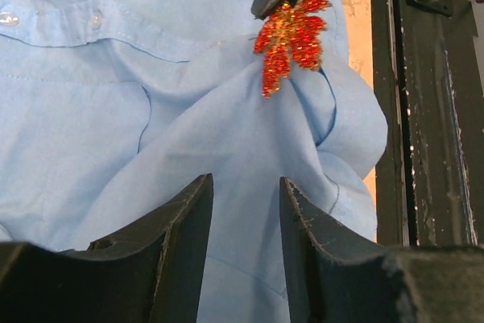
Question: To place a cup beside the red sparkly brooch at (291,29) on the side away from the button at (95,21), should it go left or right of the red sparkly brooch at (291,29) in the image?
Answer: Right.

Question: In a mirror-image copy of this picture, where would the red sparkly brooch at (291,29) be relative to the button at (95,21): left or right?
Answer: Left.

